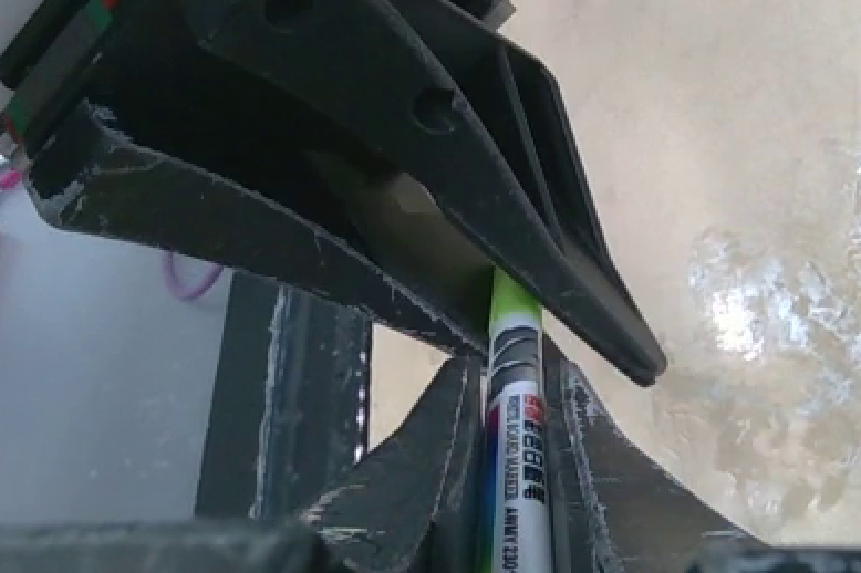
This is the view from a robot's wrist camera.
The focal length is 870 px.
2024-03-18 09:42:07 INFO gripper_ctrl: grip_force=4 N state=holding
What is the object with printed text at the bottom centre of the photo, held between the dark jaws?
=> A whiteboard marker
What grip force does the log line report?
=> 4 N
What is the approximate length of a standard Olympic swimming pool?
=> 50 metres
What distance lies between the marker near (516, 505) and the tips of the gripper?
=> About 4.3 cm from the marker near (516, 505).
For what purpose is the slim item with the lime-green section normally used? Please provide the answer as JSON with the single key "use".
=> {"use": "writing on whiteboards"}
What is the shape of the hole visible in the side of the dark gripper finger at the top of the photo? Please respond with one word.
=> Round
